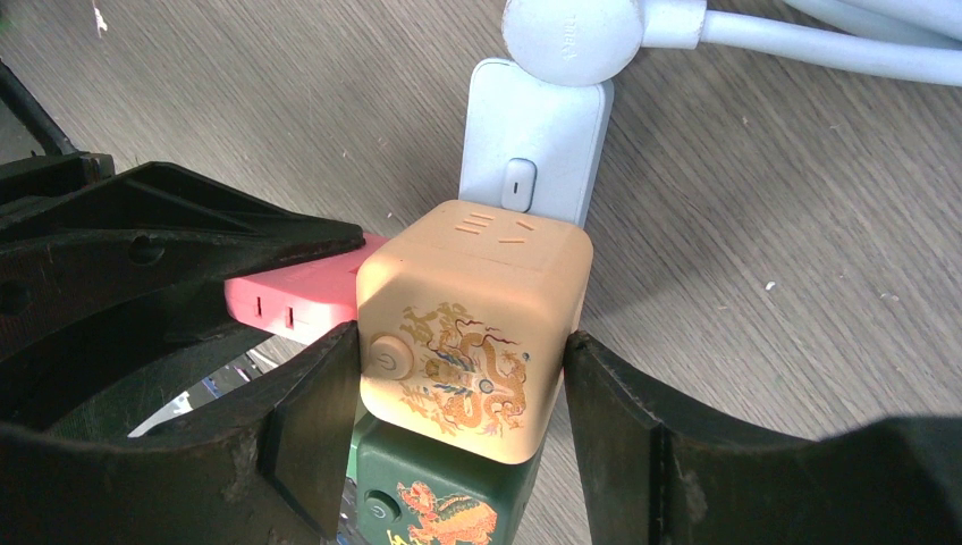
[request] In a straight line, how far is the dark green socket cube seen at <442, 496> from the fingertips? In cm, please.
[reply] I estimate 5.3 cm.
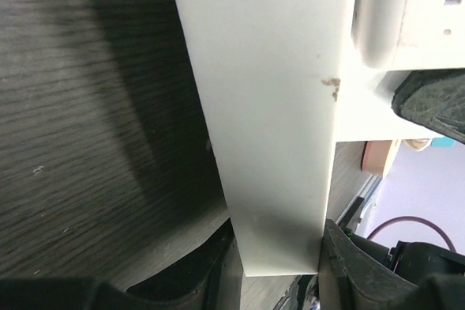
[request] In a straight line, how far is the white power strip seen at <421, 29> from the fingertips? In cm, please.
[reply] I estimate 10.0 cm.
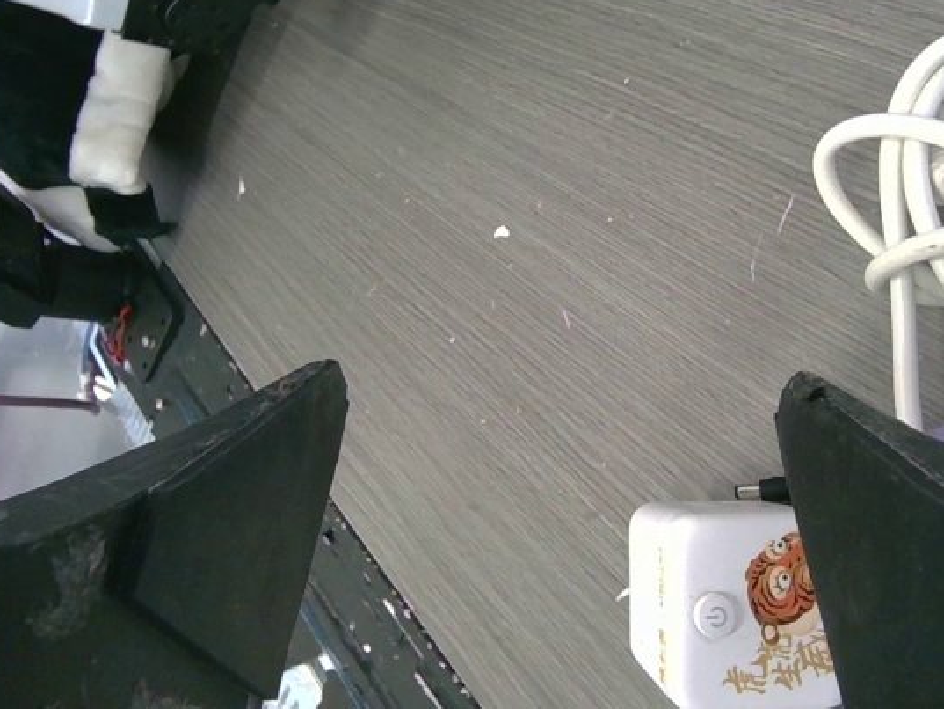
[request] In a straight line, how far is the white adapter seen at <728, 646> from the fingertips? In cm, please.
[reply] I estimate 11.8 cm.
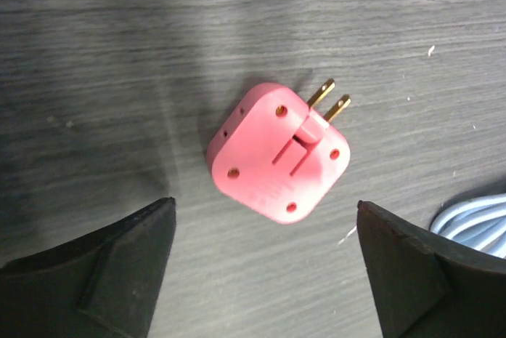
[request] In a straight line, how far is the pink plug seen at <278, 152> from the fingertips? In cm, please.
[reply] I estimate 2.5 cm.
